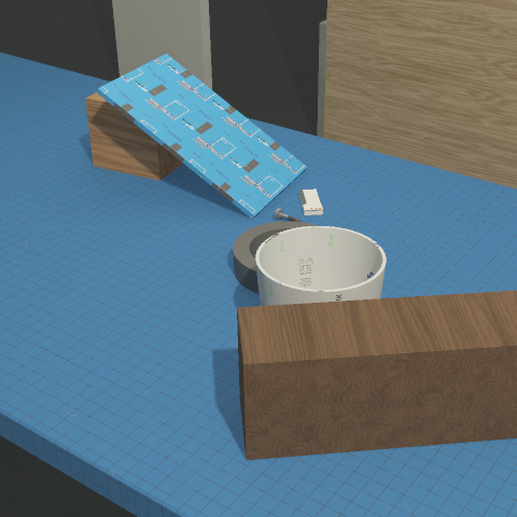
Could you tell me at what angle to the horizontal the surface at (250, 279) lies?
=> ~90°
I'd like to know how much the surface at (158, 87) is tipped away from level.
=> ~31°
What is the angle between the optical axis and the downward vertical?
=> ~60°
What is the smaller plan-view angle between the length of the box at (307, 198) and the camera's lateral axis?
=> ~85°
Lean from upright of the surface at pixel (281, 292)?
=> ~4°
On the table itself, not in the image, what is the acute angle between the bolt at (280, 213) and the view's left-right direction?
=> ~38°
